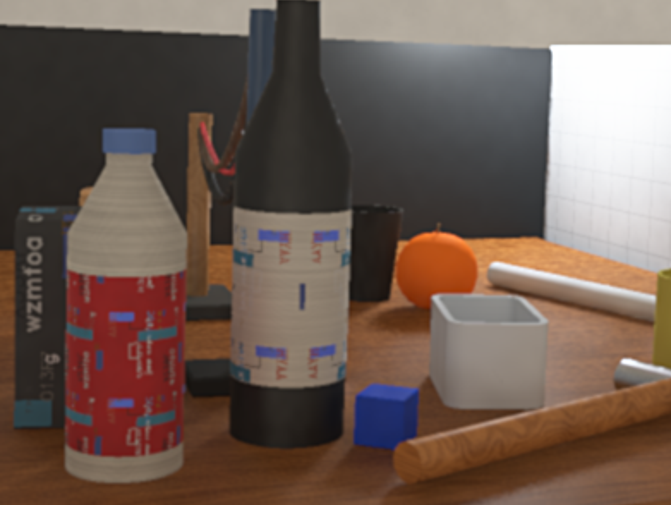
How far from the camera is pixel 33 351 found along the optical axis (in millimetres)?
825

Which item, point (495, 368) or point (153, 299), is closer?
point (153, 299)

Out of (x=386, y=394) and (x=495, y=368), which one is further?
(x=495, y=368)

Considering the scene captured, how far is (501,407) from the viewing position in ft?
2.970

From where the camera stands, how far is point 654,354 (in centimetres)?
102.9

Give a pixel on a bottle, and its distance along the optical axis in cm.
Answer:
(290, 243), 78.3 cm

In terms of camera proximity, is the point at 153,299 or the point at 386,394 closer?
the point at 153,299

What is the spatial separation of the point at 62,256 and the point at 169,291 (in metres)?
0.120

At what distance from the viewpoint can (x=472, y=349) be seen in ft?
2.945

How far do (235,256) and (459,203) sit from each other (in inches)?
38.83

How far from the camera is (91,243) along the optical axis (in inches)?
28.23

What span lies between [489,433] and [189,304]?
0.474m

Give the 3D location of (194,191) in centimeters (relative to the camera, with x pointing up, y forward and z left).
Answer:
(5.9, 120.5, 13.4)

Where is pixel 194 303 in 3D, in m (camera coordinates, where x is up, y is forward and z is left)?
(-0.047, 1.187, 0.132)

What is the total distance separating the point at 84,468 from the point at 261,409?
0.119 metres

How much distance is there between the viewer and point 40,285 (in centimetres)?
81.9

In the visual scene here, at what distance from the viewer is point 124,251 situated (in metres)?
0.715

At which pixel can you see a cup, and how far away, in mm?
[373, 251], 1277 mm

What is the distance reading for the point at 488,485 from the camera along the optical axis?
0.742m
